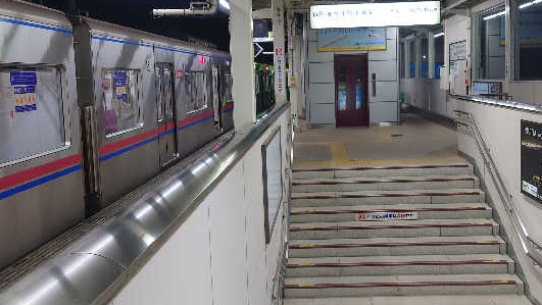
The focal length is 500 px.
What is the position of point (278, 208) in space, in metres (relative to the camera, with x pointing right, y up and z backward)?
(0.09, -0.62, -5.53)

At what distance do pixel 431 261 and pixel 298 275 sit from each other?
1.66m

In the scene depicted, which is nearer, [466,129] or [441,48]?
[466,129]

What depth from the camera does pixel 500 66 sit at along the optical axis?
1101 cm

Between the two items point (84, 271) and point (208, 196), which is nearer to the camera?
point (84, 271)

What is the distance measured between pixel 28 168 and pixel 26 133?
246mm

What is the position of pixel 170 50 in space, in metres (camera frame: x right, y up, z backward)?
(-1.32, 1.36, -6.64)

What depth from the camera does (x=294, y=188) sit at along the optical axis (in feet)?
24.1

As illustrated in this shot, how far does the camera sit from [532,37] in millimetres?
10433

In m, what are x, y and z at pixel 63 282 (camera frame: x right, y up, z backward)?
(-0.41, -0.26, -1.04)

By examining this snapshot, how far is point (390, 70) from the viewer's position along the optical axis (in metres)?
12.5

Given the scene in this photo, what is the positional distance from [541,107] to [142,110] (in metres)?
4.35

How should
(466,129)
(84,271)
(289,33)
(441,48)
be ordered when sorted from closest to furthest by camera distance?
(84,271) < (466,129) < (289,33) < (441,48)

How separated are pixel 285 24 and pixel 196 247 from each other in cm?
1135

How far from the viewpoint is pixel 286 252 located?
6.29m

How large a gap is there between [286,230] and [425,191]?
2.10 meters

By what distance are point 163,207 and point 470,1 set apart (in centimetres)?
1112

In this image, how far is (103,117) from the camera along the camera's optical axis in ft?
15.4

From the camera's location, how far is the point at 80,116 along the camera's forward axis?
4324 millimetres

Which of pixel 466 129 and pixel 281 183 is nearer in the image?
pixel 281 183

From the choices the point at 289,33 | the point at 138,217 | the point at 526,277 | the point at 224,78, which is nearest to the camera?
the point at 138,217

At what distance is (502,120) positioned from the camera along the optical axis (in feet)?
19.3

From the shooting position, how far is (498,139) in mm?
6047
